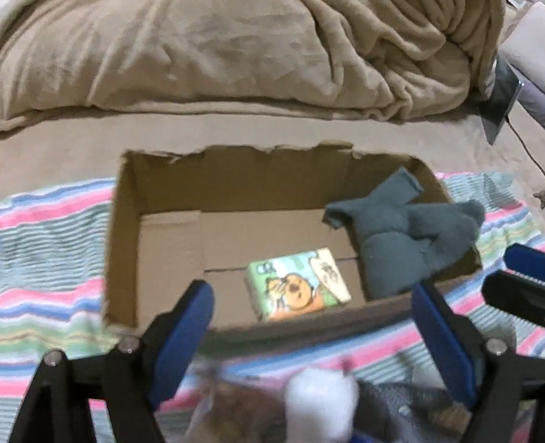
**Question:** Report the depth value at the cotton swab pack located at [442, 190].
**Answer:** not in the image

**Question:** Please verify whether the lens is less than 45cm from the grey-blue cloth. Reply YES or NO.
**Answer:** YES

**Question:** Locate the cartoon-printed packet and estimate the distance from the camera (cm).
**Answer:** [297, 285], 19.6cm

